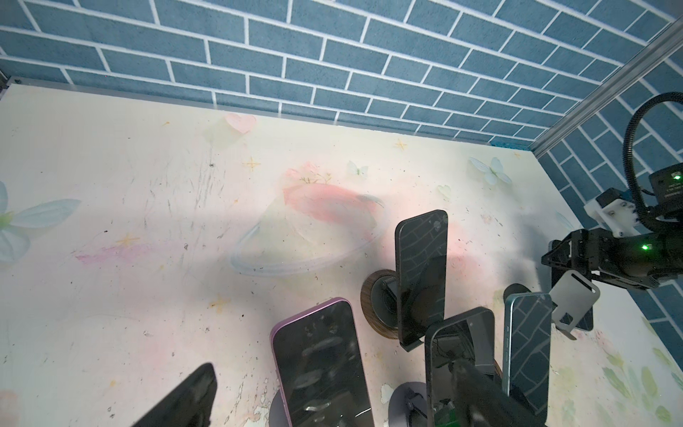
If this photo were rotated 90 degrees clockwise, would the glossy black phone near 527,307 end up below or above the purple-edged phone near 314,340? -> Below.
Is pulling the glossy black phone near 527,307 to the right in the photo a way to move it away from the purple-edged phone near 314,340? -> Yes.
